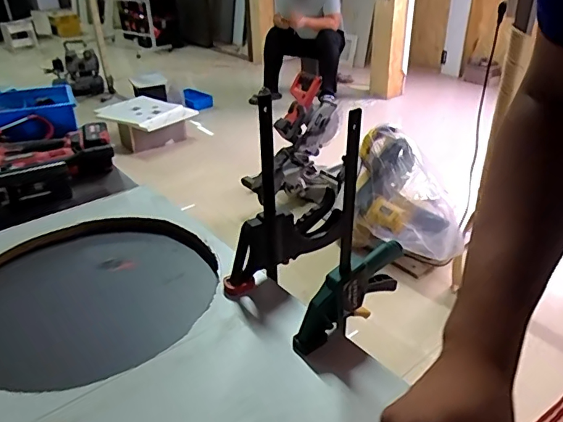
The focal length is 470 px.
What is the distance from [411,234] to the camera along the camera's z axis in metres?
1.795

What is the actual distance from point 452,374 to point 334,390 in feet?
0.554

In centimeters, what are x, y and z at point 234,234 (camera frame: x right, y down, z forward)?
(-22.7, 11.6, 226.9)

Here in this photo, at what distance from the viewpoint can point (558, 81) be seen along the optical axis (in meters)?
0.402

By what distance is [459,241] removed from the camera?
5.365 ft

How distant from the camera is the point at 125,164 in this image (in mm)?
2555

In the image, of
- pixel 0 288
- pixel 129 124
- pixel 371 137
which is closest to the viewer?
pixel 0 288

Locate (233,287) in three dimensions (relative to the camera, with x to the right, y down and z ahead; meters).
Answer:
(-0.063, 0.100, 0.606)

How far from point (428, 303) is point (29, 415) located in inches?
56.84

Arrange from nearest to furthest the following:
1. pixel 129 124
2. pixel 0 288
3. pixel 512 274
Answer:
pixel 512 274, pixel 0 288, pixel 129 124

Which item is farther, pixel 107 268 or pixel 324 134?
pixel 324 134

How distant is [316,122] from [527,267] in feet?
6.054

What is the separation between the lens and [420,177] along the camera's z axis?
1736 mm

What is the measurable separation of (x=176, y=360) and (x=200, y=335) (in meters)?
0.043

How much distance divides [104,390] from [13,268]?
1.038 ft

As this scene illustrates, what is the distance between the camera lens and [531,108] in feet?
1.335

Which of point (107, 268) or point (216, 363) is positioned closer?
point (216, 363)

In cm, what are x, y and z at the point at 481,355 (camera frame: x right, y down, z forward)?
(14.3, 10.3, 33.2)

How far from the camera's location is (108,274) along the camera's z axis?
68.5 cm

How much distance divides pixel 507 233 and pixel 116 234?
0.597 metres

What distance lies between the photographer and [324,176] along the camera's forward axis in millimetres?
2272

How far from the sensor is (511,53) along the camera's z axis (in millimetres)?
1266

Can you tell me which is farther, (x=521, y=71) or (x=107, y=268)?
(x=521, y=71)
